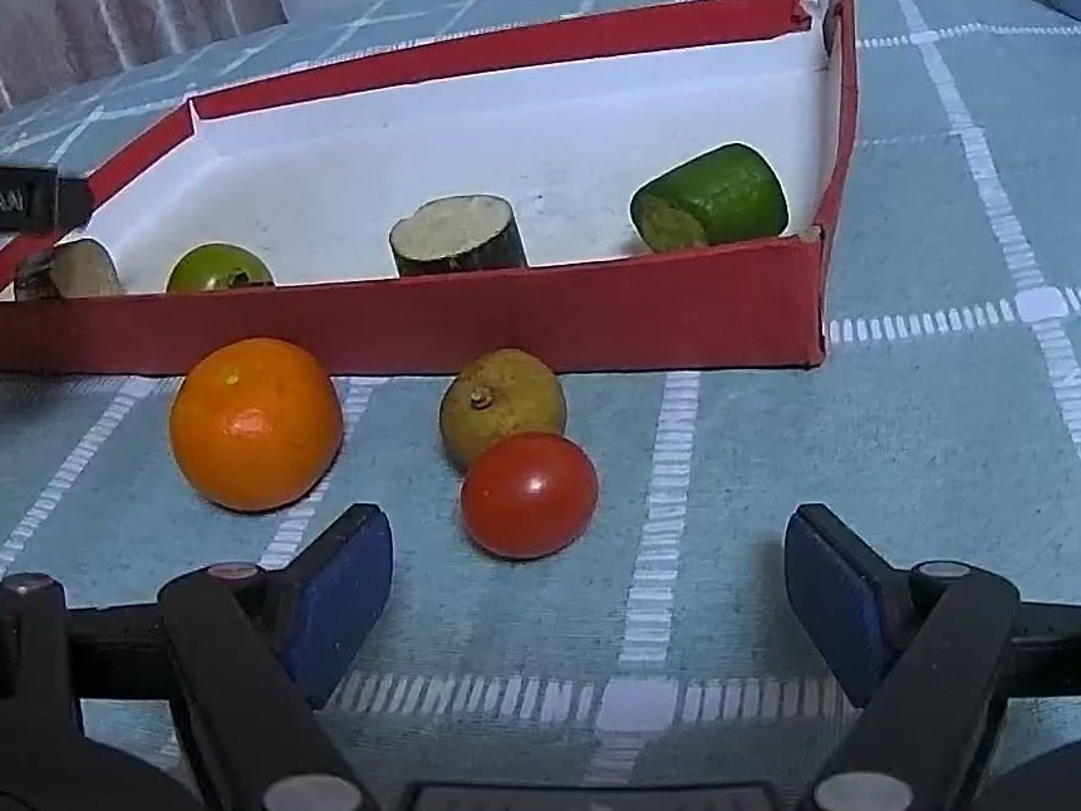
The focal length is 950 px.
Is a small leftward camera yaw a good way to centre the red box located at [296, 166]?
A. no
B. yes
B.
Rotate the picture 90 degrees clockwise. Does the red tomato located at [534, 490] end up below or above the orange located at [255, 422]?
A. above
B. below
B.
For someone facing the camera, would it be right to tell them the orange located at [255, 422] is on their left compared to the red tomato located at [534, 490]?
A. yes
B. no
B.
